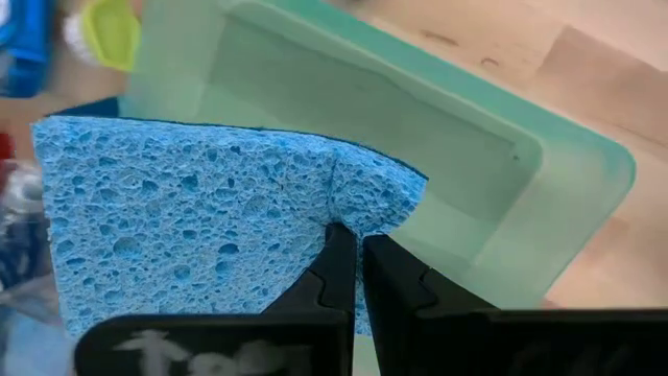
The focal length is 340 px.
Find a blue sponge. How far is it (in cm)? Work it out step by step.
Location: (198, 218)
Edges: (50, 228), (425, 178)
Span in the image = sqrt((425 - 50)**2 + (228 - 178)**2) = 378 px
Real span ~ 12.7 cm
Depth = focal length * real span / span in the image = 340 * 12.7 / 378 = 11.4 cm
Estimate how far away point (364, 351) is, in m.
0.272
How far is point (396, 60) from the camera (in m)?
0.220
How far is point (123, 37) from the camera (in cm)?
22.1
